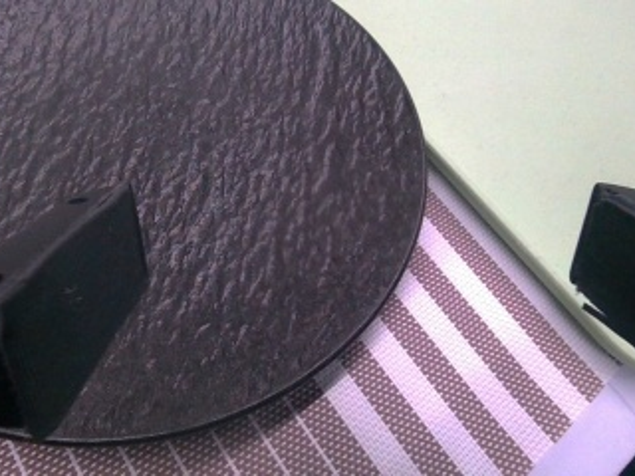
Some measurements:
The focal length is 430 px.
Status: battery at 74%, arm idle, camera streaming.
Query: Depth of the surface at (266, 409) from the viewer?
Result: About 5.7 in
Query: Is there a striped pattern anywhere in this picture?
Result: Yes, the woven material toward the bottom right has stripes.
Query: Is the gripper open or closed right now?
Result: Open
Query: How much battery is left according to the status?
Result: 74%
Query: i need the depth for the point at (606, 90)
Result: About 8.8 in
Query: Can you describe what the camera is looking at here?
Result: A large, round, dark piece with a rough, slate-like surface lies over a striped woven mat. A smooth, pale cream-coloured surface fills the upper right. Two black gripper fingers reach in from the left and right edges.
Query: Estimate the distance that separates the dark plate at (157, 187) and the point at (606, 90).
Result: About 9.1 in
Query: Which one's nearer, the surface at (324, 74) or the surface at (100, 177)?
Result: The surface at (100, 177)
